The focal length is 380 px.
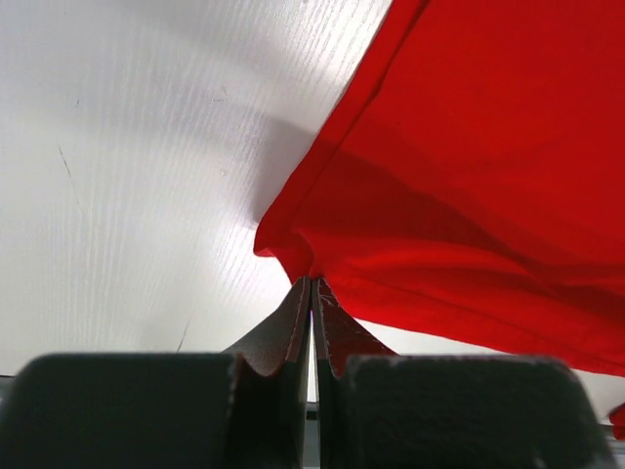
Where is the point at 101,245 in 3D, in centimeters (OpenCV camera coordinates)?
(-13.0, 0.3, 23.2)

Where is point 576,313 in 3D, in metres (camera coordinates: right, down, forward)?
(0.234, 0.065, 0.338)

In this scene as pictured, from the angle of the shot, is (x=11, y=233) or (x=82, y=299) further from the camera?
(x=82, y=299)

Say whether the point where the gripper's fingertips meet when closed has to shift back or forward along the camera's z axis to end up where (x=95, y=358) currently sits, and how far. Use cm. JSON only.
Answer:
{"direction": "back", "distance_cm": 11.5}

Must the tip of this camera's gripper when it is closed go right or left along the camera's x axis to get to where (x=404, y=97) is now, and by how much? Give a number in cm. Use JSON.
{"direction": "right", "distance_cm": 4.7}

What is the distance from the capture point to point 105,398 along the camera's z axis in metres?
0.032

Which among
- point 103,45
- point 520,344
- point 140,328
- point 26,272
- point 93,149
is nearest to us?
point 103,45

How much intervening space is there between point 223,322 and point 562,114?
265 mm

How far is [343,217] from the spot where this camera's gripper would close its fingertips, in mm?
95

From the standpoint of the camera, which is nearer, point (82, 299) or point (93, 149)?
point (93, 149)

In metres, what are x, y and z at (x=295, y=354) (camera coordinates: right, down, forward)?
(-0.004, 0.023, 0.078)

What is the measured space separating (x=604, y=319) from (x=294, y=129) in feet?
1.138

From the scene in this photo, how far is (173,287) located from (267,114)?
0.141 m

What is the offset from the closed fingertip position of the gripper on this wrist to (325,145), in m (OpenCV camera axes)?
(0.008, -0.069, 0.059)

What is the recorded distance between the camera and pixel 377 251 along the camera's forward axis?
248mm

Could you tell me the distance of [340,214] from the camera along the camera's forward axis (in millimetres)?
236

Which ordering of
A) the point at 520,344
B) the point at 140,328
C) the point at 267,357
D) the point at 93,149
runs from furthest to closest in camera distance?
1. the point at 520,344
2. the point at 140,328
3. the point at 93,149
4. the point at 267,357

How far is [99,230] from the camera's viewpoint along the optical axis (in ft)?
0.736

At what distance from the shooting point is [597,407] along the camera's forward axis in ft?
1.824

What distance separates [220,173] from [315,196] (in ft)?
0.184

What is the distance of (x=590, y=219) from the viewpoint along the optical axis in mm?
274

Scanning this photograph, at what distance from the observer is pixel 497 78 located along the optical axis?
194mm

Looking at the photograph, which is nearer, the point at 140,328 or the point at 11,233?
the point at 11,233

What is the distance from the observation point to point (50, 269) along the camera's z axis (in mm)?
238

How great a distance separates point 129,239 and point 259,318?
0.378 ft

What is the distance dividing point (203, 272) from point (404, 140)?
0.154 m

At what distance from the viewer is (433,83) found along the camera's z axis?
0.191 meters
